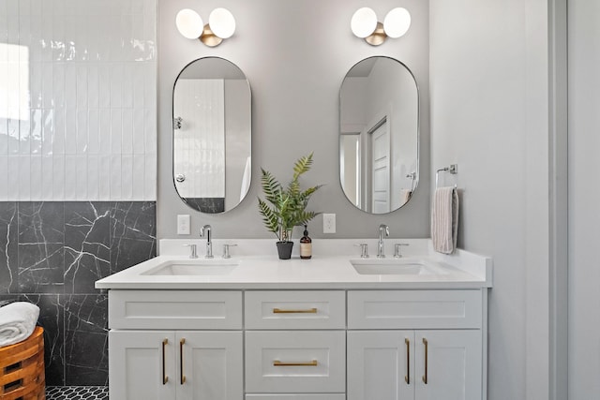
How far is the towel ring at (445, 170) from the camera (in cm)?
165.3
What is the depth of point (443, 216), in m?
1.578
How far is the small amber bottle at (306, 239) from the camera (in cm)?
182.3
